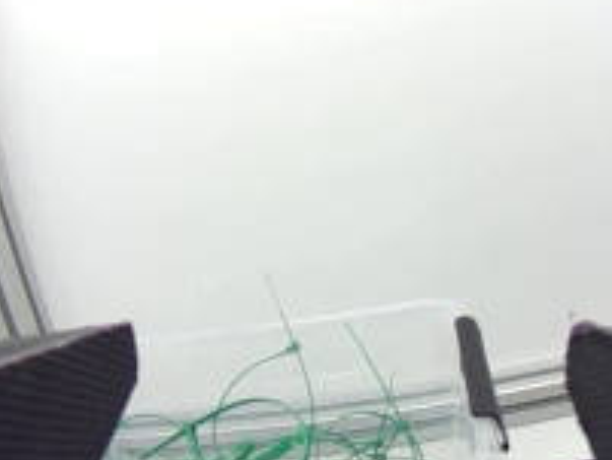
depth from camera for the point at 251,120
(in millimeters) around 556 millimeters
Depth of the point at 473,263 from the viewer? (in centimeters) around 57.6 centimeters
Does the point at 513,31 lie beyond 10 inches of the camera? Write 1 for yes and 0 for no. 1
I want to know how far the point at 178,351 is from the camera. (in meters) around 0.473 meters
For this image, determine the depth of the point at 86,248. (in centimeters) around 60.9 centimeters
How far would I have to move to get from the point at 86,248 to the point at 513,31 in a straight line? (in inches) around 16.3 inches
